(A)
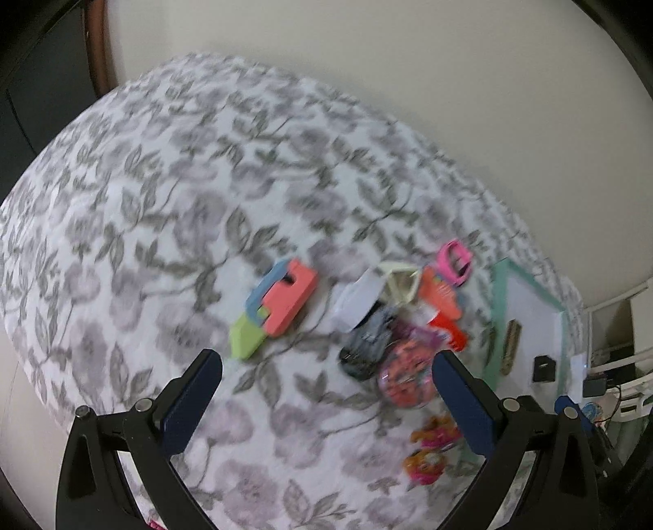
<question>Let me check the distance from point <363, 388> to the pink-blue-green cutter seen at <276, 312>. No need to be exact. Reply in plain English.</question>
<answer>That's roughly 11 centimeters.</answer>
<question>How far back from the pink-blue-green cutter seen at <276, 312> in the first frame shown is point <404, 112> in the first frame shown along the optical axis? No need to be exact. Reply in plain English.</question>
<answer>It's 18 centimeters farther away.</answer>
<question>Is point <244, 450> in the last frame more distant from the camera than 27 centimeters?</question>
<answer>No</answer>
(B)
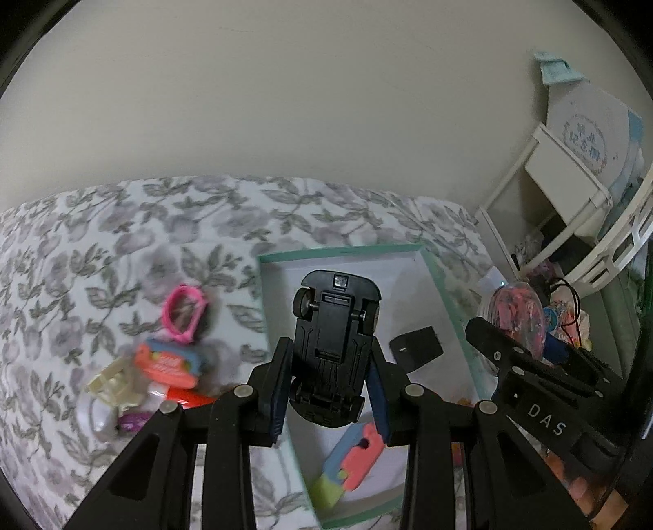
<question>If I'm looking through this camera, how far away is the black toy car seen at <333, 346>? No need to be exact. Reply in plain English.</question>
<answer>It's about 10 centimeters away.</answer>
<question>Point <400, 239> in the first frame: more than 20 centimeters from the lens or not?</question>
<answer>Yes</answer>
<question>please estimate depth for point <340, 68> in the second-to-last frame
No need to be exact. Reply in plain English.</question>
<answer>37 centimeters.</answer>
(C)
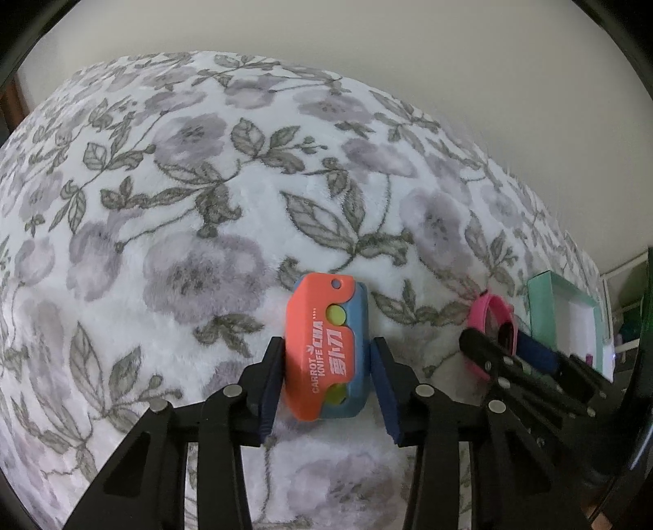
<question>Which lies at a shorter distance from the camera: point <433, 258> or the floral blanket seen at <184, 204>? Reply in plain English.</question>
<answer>The floral blanket seen at <184, 204> is in front.</answer>
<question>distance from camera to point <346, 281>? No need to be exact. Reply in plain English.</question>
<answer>It's 12 centimeters away.</answer>
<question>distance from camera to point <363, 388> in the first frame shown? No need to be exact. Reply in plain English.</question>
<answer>That's 23 centimeters.</answer>
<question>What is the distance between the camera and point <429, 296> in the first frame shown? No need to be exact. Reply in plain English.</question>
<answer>Maybe 26 centimeters.</answer>
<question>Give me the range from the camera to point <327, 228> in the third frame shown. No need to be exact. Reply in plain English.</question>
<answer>16 centimeters.</answer>
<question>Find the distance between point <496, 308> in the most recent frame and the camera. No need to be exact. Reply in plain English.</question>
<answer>It's about 17 centimeters away.</answer>
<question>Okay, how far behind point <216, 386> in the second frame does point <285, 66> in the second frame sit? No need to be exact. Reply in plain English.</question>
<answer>About 4 centimeters further away.</answer>
